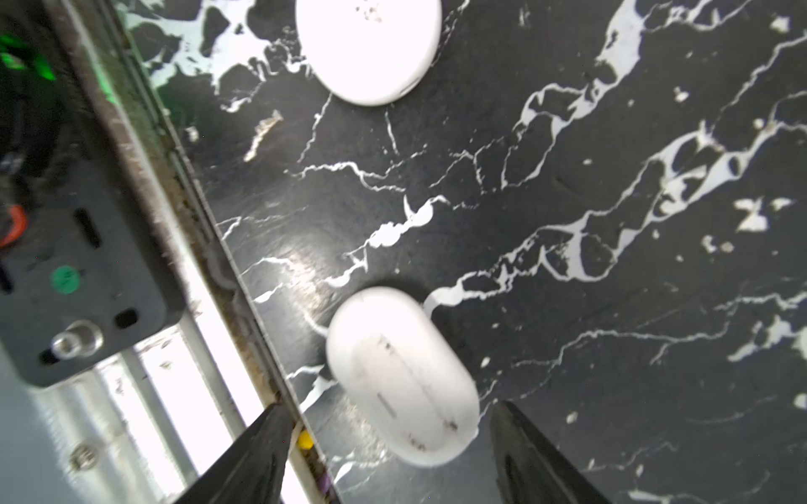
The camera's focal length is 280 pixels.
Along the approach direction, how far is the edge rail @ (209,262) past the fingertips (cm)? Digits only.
4.2

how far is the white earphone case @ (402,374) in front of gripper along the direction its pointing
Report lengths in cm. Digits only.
0.8

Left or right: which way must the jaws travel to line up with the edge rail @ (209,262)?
left

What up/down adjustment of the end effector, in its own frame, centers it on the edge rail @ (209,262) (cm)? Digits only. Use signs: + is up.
3.2

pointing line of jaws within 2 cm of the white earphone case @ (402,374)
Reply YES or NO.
YES.

